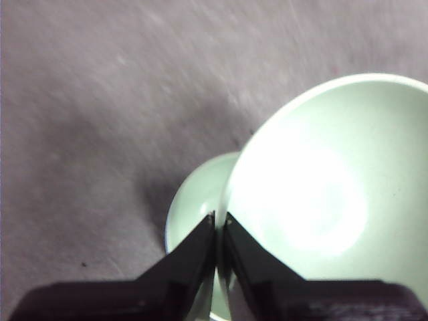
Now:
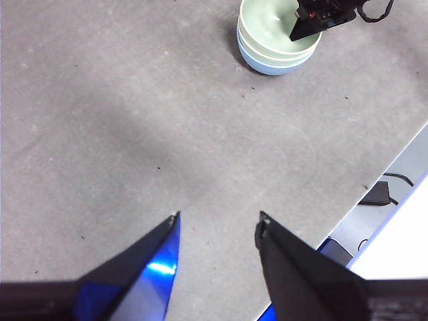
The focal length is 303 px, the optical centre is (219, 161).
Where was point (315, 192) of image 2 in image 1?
hidden
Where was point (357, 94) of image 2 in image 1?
hidden
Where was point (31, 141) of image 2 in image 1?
out of view
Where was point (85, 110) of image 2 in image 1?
out of view
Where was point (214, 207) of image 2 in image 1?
out of view
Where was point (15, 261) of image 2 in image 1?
out of view
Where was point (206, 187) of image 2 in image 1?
hidden
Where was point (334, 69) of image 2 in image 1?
hidden
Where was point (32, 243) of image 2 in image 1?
out of view
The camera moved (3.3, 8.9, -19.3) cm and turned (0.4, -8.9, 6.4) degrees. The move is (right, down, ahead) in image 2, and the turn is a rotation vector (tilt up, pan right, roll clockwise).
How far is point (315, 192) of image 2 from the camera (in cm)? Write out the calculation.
Same point in image 1: hidden, so can't triangulate
Estimated depth: about 48.1 cm
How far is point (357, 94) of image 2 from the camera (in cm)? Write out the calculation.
Same point in image 1: hidden, so can't triangulate
Estimated depth: about 54.8 cm
